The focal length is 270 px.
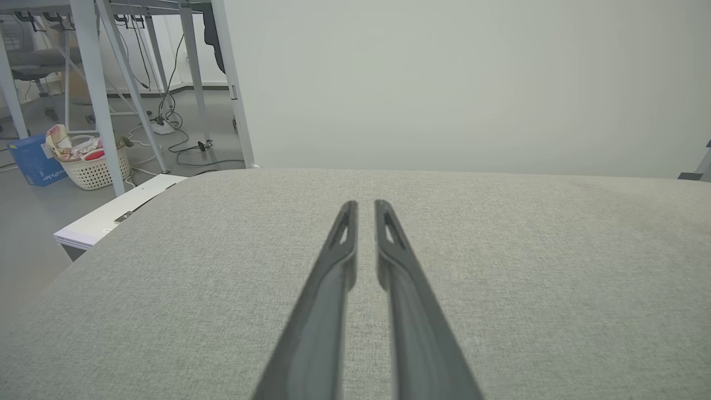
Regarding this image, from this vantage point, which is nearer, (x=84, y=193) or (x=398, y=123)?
(x=398, y=123)

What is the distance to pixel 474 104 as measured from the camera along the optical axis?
24.23 inches

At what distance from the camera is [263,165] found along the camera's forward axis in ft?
2.54

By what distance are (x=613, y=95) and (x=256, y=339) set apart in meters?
0.81

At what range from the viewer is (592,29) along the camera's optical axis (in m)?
0.51

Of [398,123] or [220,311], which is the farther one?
[398,123]

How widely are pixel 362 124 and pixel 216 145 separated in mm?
1234

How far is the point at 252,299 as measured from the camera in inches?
9.58

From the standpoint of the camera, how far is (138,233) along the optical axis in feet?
1.10

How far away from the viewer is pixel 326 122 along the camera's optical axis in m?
0.68

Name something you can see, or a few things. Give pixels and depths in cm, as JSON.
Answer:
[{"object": "laundry basket", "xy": [93, 165], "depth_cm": 112.4}]

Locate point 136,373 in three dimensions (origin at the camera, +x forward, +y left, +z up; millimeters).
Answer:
(191, 162, -136)

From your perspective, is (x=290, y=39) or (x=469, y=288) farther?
(x=290, y=39)

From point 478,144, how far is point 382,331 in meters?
0.58

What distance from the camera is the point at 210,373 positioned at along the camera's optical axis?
19.3 cm

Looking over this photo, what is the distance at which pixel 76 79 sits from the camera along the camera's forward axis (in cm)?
184.4

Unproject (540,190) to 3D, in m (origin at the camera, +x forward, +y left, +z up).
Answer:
(0.410, -0.284, 0.001)

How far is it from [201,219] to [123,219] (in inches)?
19.65
